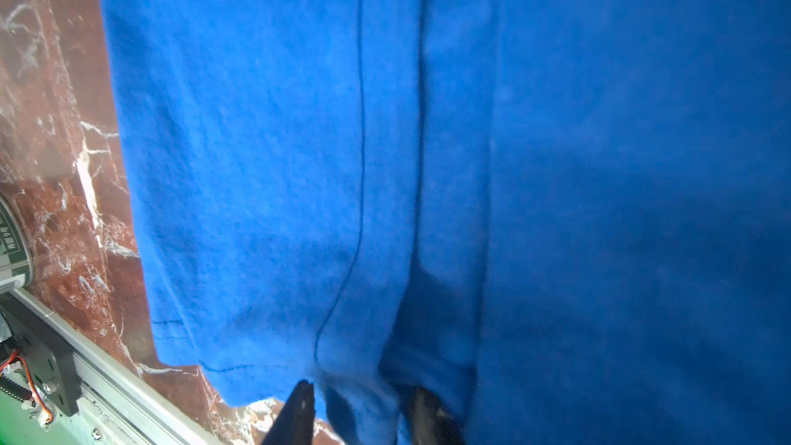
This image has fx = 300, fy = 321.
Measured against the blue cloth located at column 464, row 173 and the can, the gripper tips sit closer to the blue cloth.
